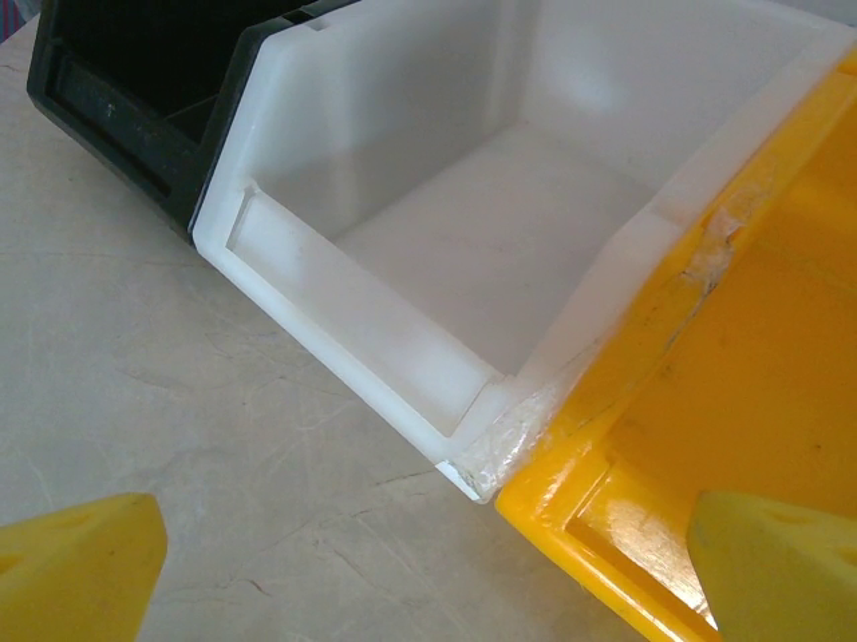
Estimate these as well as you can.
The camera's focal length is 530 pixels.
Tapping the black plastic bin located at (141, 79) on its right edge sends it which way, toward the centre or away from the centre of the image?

away from the centre

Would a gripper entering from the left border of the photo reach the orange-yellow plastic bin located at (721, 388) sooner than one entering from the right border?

no

